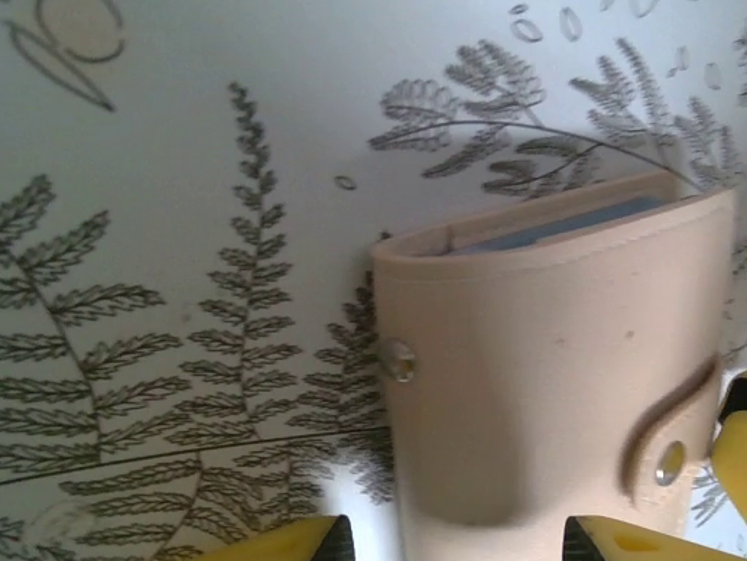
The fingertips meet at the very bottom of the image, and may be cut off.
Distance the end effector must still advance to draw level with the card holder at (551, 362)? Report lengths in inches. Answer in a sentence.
Along the gripper's pointing direction, the card holder lies ahead of the fingertips by 0.3 inches.
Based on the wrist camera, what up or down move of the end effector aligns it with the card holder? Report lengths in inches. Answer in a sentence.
The gripper's vertical error to the card holder, expressed in its own frame, is 1.2 inches up.
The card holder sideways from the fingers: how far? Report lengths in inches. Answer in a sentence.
Compared with the fingertips, the card holder sits off to the side by 0.6 inches right.
